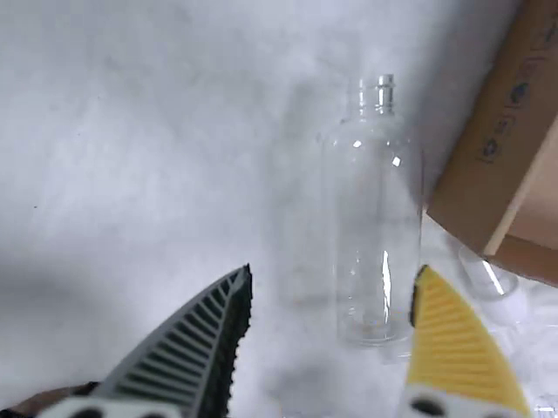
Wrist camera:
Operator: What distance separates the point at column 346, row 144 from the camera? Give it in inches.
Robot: 7.3 in.
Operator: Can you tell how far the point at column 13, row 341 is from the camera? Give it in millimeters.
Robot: 199 mm.
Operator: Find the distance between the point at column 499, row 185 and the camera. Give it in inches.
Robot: 5.7 in.
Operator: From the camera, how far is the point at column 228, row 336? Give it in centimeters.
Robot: 10.2 cm.
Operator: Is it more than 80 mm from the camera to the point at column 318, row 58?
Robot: Yes.
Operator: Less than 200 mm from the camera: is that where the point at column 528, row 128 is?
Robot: Yes.
